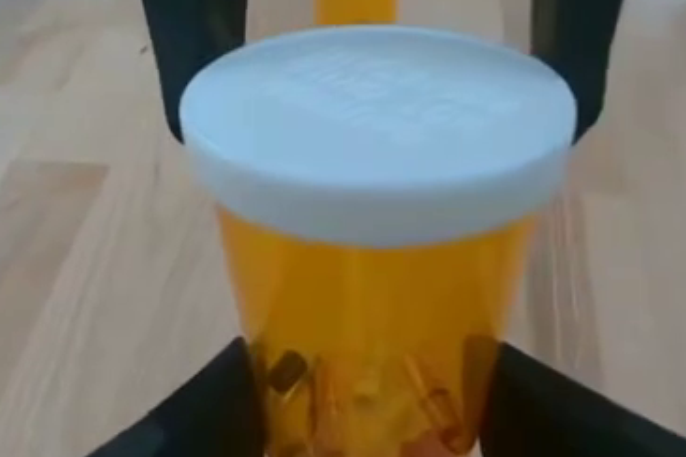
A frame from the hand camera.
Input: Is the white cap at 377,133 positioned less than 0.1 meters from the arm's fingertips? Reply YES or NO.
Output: YES
